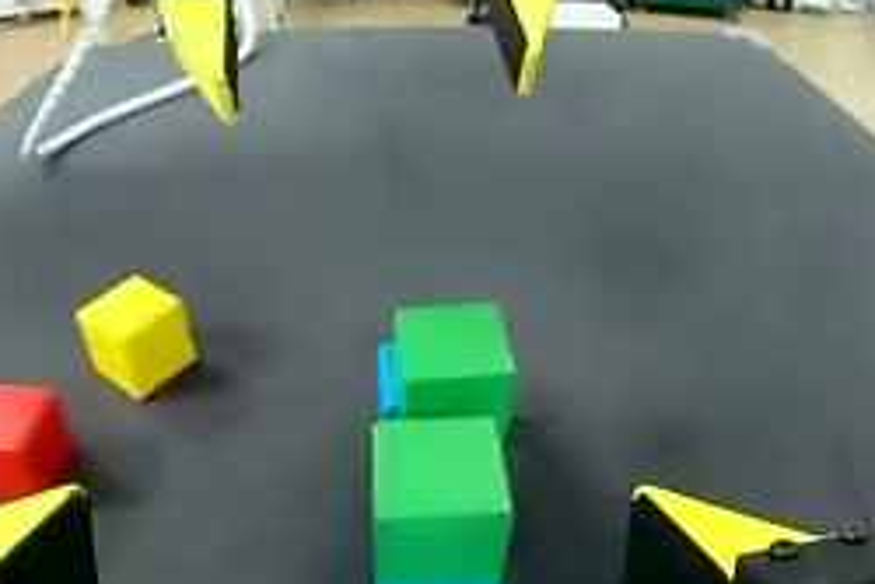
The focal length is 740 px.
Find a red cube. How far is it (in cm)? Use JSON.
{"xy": [8, 442], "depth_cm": 20.4}
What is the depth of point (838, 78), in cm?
277.2
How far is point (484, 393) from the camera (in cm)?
19.0
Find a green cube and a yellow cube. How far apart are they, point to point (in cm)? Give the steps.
Green cube: at (439, 466), depth ~ 16.0 cm
Yellow cube: at (134, 326), depth ~ 25.5 cm
Gap in the image plane ~ 10.4 cm
Depth gap = 25.5 - 16.0 = 9.5 cm
Distance = sqrt(gap in the image plane**2 + depth gap**2) = sqrt(10.4**2 + 9.5**2) = 14.1 cm
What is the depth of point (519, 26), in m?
0.216
